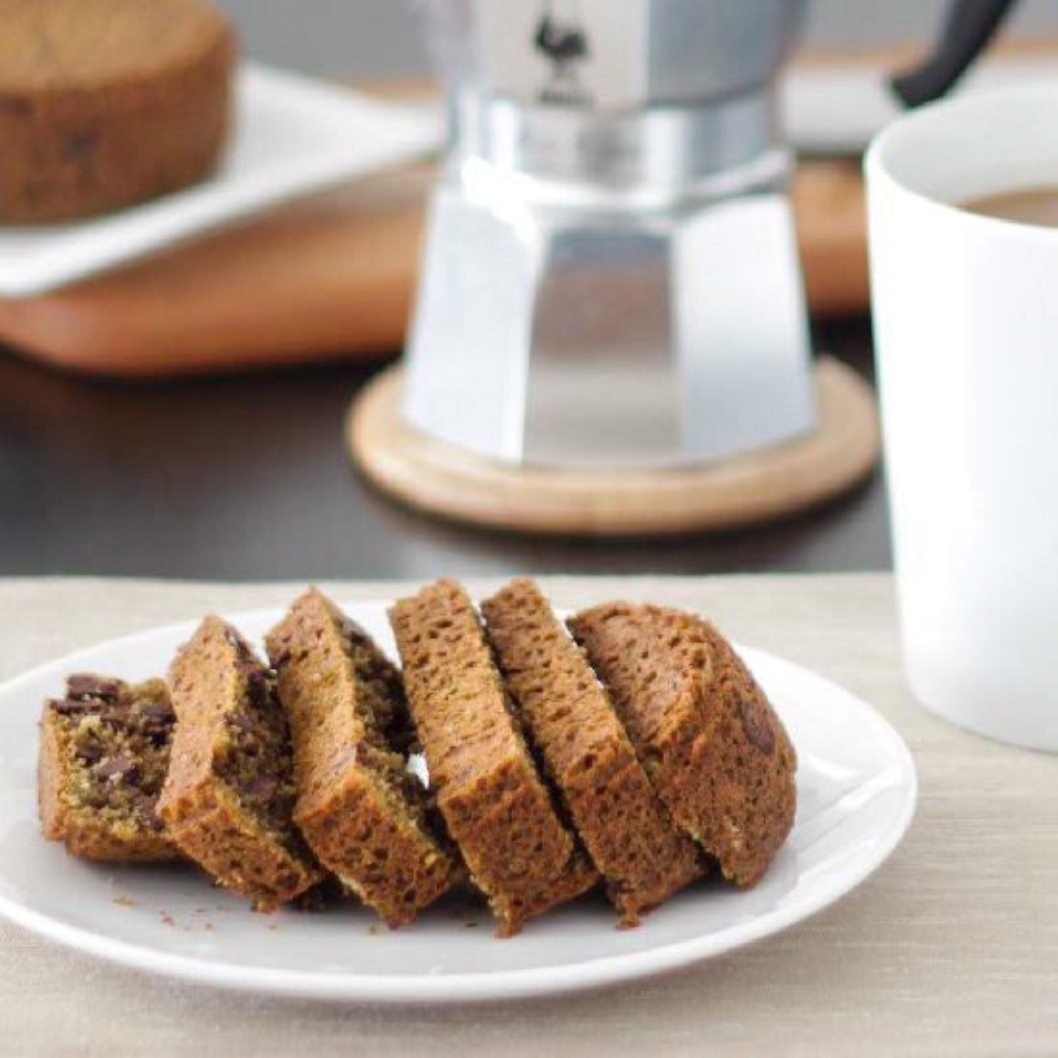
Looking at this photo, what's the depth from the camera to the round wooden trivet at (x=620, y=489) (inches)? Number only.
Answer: 32
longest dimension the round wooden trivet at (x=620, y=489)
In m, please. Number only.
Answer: 0.12
